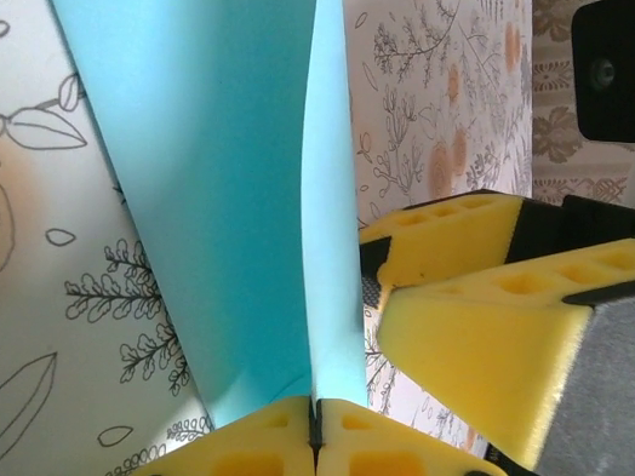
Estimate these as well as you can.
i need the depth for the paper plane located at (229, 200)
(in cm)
9.2 centimetres

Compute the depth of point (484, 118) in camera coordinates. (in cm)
32.4 centimetres

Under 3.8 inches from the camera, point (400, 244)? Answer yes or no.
no

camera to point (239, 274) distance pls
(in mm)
96 millimetres

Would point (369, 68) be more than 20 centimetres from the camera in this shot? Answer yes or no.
no

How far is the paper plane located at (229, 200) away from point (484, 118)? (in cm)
27.6 centimetres

